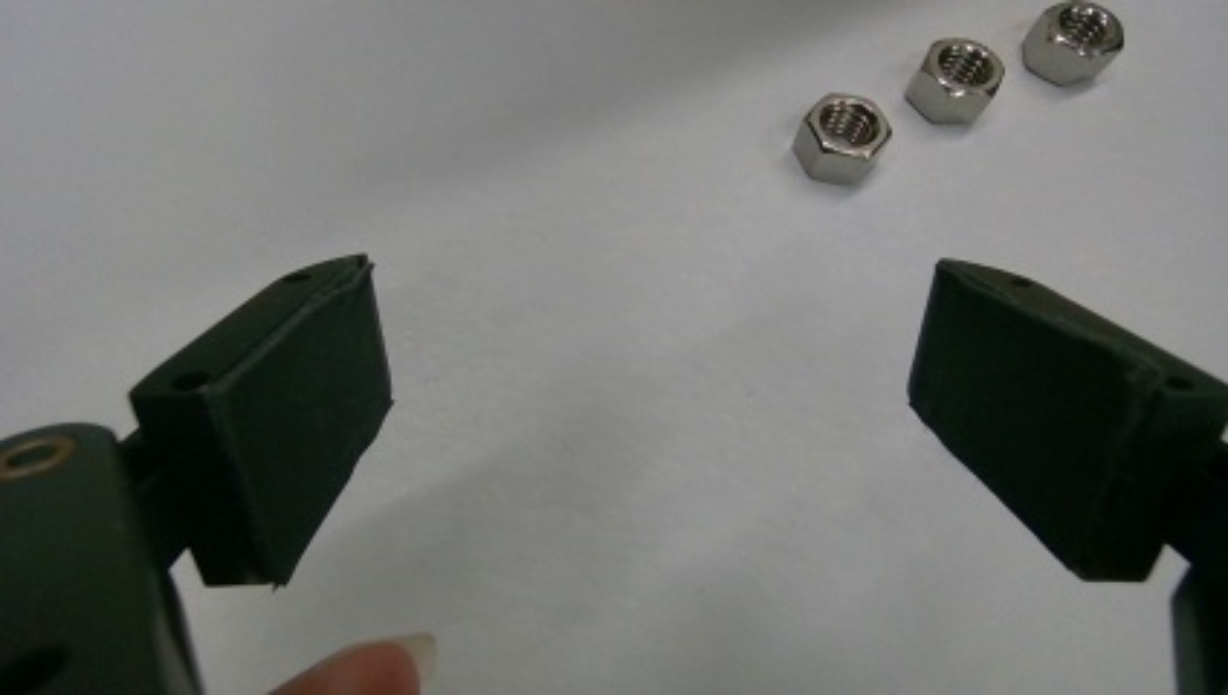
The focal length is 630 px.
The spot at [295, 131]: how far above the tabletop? ~0.0 inches.
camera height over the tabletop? ~5.5 inches.
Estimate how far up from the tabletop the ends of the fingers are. ~1.7 inches.
